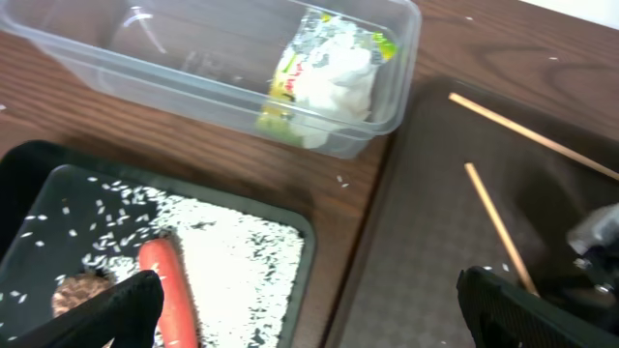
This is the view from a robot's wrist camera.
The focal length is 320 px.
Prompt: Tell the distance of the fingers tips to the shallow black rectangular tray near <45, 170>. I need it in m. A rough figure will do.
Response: about 0.31 m

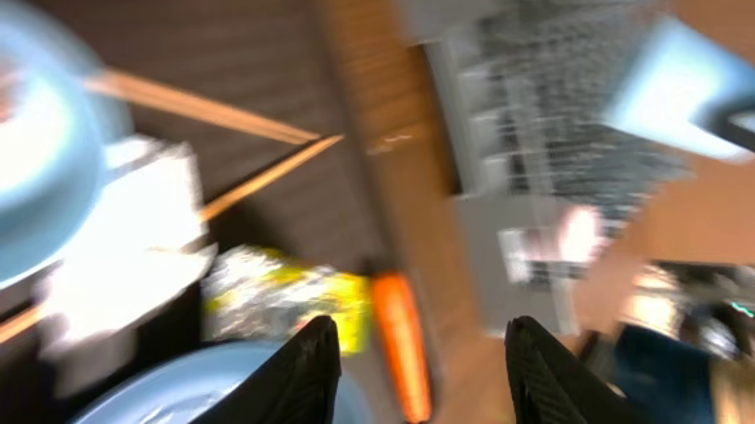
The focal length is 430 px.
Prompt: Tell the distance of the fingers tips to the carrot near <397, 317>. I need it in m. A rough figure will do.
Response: about 0.25 m

